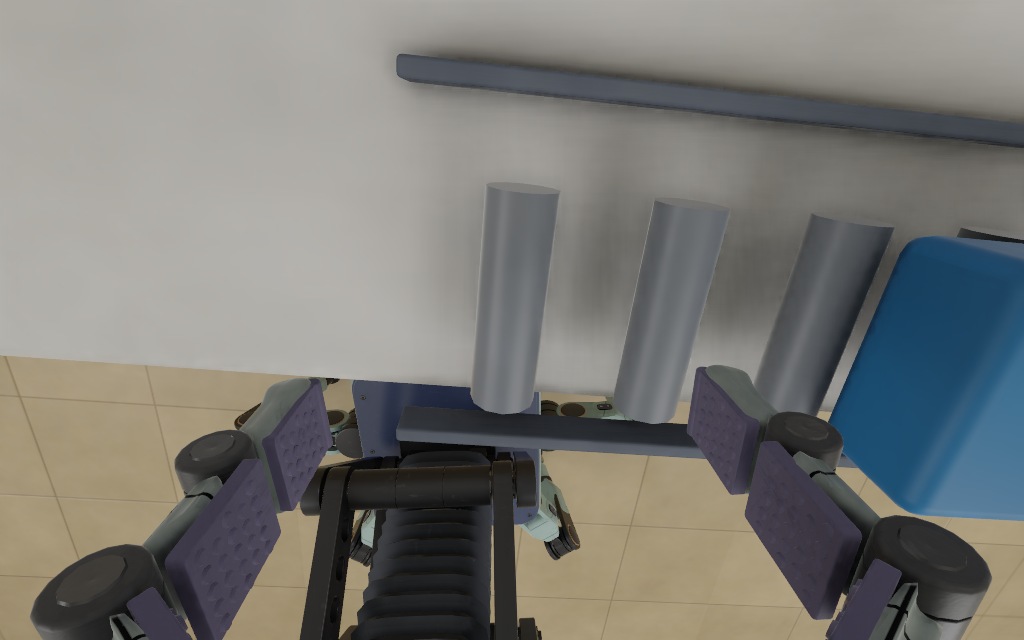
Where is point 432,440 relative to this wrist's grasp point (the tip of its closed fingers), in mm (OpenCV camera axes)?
(-39, 36, 97)

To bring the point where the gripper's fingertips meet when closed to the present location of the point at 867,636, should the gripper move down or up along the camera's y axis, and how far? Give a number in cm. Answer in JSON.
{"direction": "down", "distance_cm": 1.9}

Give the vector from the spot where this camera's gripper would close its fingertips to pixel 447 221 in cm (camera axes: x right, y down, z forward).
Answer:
(-2.9, -7.0, 7.7)

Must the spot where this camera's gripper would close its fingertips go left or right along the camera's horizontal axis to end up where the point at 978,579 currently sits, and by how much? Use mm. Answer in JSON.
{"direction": "right", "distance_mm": 70}

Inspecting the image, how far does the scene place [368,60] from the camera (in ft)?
0.619

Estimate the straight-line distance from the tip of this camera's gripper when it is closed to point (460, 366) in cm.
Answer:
11.0

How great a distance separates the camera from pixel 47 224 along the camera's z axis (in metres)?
0.210

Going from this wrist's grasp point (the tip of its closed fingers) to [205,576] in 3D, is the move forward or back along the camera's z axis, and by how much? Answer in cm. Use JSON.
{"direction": "back", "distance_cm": 5.7}

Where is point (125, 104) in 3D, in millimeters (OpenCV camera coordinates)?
(-159, -89, 192)

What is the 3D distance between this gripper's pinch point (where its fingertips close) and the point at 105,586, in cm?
9.2

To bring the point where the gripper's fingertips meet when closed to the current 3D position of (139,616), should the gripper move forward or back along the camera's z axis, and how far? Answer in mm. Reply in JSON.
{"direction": "back", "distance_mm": 70}

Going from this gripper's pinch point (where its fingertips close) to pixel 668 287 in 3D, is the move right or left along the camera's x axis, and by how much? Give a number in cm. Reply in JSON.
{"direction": "right", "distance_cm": 6.0}

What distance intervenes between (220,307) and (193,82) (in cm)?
9.9

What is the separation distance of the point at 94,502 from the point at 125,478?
0.418 ft

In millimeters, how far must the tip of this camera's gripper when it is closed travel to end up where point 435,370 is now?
114

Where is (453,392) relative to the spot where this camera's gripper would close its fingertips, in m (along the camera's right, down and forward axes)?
(-0.095, 0.094, 0.629)

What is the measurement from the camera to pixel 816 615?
3.43 inches

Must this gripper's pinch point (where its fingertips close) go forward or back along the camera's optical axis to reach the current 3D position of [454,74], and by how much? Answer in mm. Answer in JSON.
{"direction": "forward", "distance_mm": 34}

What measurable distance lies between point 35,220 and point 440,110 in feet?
0.619

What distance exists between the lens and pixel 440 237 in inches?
8.56
